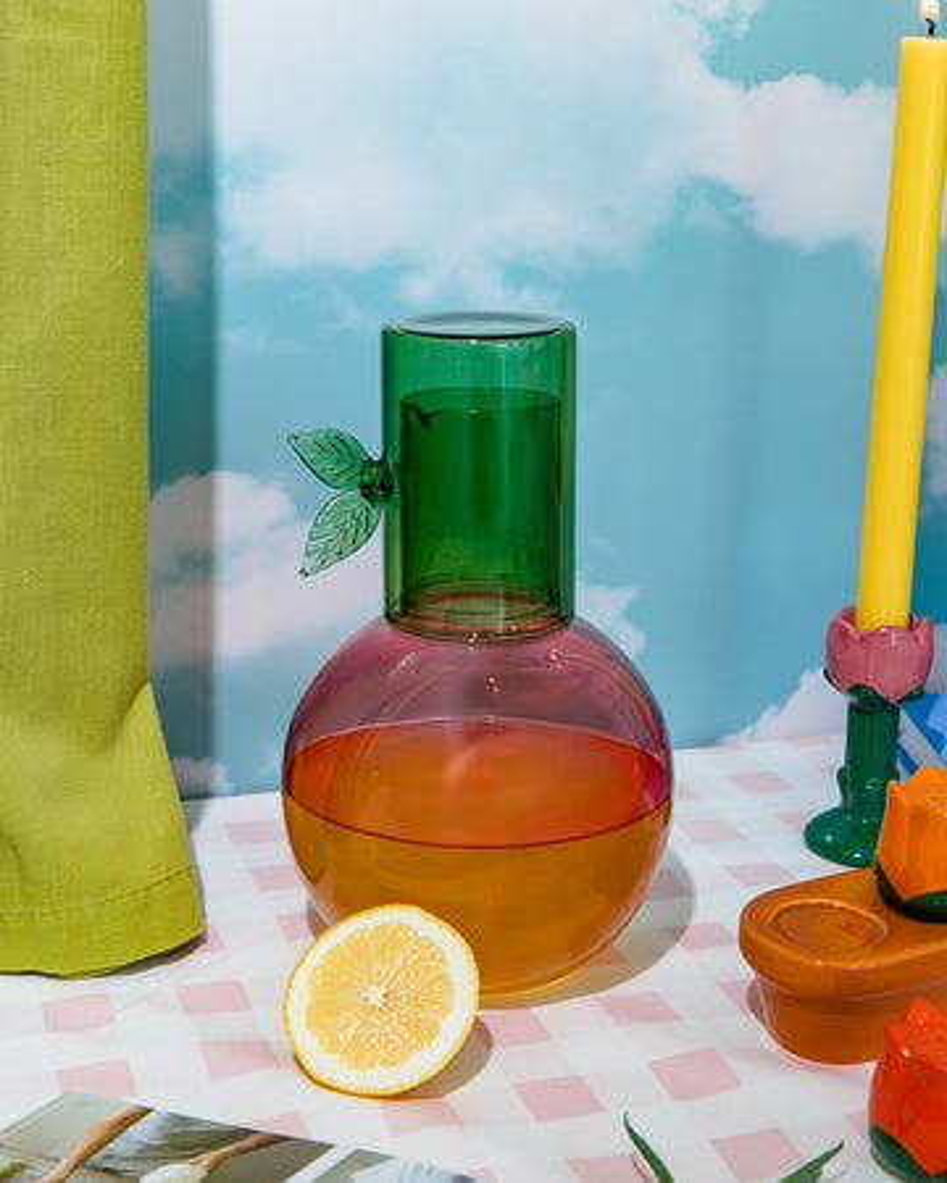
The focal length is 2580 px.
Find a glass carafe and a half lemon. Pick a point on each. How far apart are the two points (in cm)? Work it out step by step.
Glass carafe: pixel (474, 671), depth ≈ 84.4 cm
Half lemon: pixel (382, 1000), depth ≈ 80.1 cm
Difference in the image plane ≈ 10.5 cm
Depth difference = 84.4 - 80.1 = 4.3 cm
Straight-line distance = √(difference in the image plane² + depth difference²) = √(10.5² + 4.3²) = 11.3 cm
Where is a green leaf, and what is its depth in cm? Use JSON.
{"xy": [338, 532], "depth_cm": 84.2}
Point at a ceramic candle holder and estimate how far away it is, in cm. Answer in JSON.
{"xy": [869, 726], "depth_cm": 94.8}
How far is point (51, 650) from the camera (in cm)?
86.7
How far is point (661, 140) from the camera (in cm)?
100.3
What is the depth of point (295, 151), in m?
0.964
